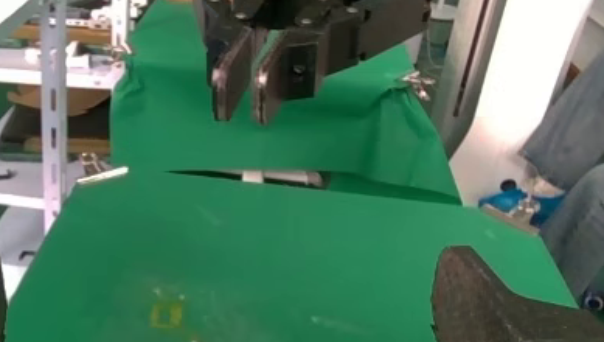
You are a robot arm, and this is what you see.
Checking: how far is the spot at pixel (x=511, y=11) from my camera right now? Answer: 1.98 meters.
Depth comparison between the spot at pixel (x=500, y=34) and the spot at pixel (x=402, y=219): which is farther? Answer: The spot at pixel (x=500, y=34).
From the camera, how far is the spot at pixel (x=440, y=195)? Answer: 1.48 meters.
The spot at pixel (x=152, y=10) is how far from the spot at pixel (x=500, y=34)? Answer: 0.96 meters.
